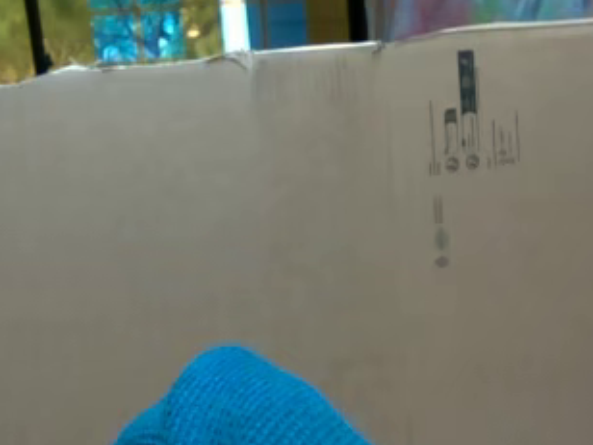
Prompt: 1000mm: is the spot at <528, 128> farther than that from the camera?
A) No
B) Yes
Response: A

Prompt: How much distance separates the camera from the spot at <18, 420>?
A) 549mm
B) 1688mm
C) 2959mm
D) 963mm
Response: A

Prompt: depth of the spot at <101, 218>
A) 349mm
B) 543mm
Response: B

Prompt: In this image, which is closer: the spot at <470, 261> or the spot at <77, 54>?
A) the spot at <77, 54>
B) the spot at <470, 261>
Response: B

Prompt: Please compute the straight-line distance between the spot at <328, 341> and the spot at <77, 54>.
A) 1292mm
B) 1883mm
Response: B

